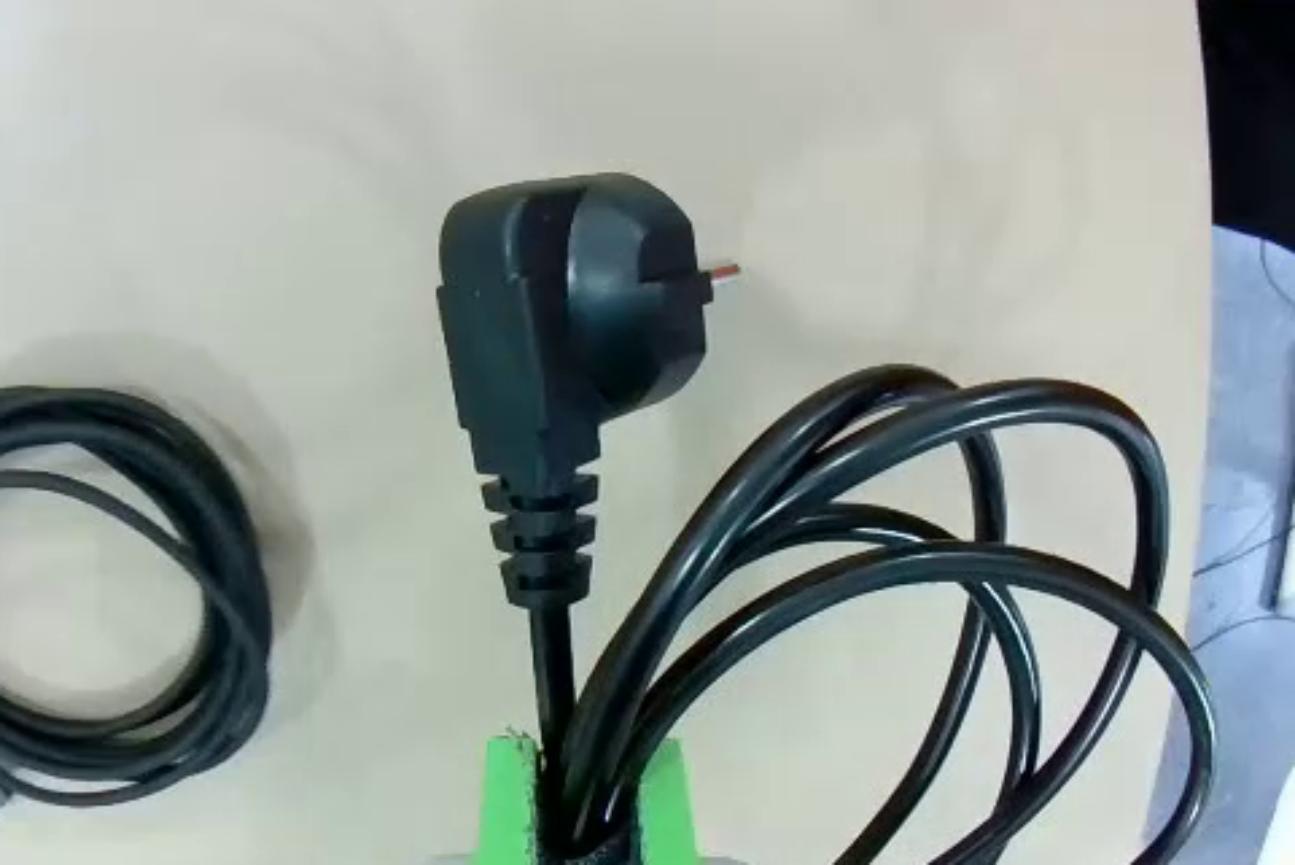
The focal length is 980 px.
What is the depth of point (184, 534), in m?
0.243
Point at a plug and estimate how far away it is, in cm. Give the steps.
Position in the image: (577, 289)
Endpoints: (460, 410), (698, 364)
Apparent span = sqrt((698 - 460)^2 + (410 - 364)^2) = 242 px
Real span: about 3.3 cm
Depth = focal length * real span / apparent span = 980 * 3.3 / 242 = 13.4 cm
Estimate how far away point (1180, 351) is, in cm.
28.3
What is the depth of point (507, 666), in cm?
28.5
